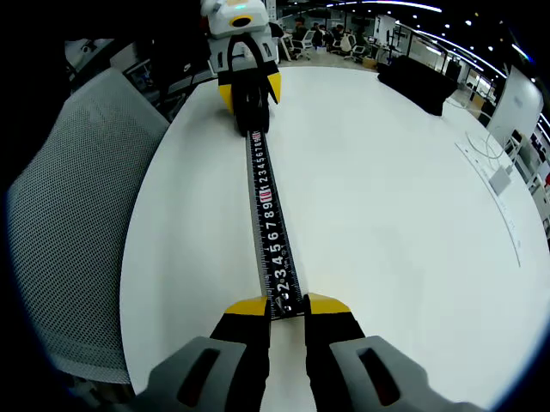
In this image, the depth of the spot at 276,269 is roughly 12.8 centimetres.
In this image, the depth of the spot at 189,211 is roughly 17.2 centimetres.
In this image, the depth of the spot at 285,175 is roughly 19.1 centimetres.
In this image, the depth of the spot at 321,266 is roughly 13.9 centimetres.
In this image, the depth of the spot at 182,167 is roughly 21.0 centimetres.
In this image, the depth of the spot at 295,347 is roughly 10.5 centimetres.
